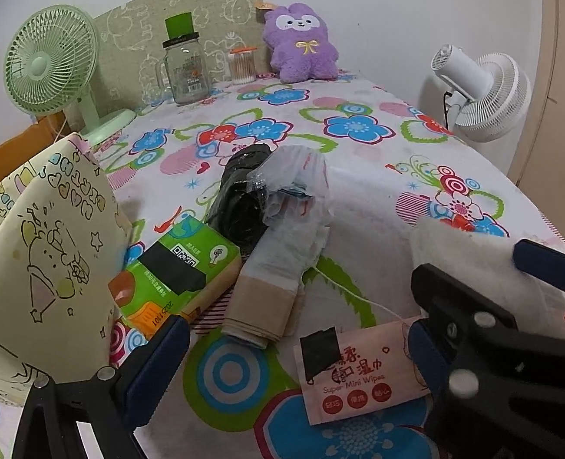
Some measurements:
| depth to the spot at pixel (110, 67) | 46 centimeters |
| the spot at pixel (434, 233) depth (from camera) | 13 centimeters |
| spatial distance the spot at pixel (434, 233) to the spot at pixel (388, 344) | 6 centimeters |
